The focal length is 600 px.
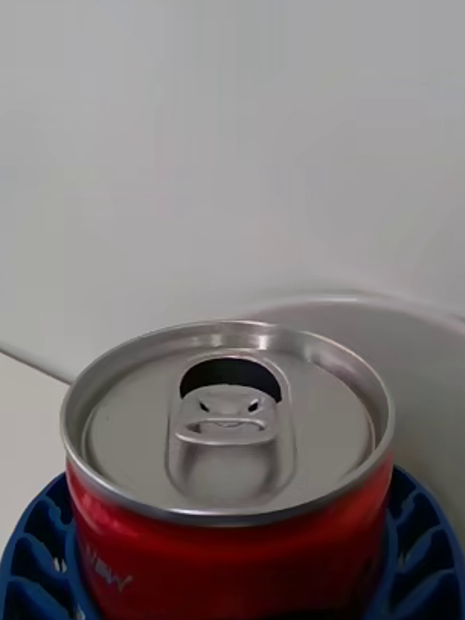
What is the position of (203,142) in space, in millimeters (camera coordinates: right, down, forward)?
(-14, -79, 278)

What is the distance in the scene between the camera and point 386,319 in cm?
26.9

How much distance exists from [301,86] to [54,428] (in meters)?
0.398

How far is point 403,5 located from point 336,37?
0.089 feet

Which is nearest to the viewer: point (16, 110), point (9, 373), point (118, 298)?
point (16, 110)

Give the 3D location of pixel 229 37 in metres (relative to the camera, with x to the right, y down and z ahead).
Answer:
(-0.001, -0.110, 0.234)

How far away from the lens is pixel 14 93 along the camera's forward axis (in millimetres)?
322

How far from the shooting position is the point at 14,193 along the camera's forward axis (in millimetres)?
389

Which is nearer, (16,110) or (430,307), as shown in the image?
(430,307)

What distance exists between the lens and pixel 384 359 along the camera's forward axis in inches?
11.18

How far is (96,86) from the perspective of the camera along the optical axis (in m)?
0.288

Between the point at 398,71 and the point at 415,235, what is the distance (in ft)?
0.231

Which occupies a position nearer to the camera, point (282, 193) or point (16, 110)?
point (282, 193)

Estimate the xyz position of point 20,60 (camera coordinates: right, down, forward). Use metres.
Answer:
(-0.111, -0.130, 0.302)

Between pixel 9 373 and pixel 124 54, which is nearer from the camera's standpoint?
pixel 124 54

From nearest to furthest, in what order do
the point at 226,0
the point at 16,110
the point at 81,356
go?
the point at 226,0 → the point at 16,110 → the point at 81,356

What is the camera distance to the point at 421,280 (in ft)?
0.861

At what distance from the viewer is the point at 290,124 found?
24.7 cm

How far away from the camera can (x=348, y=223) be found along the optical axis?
0.264 metres

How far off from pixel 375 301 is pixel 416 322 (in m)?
0.020

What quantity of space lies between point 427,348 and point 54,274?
27.6 centimetres

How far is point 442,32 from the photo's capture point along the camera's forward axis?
0.193m
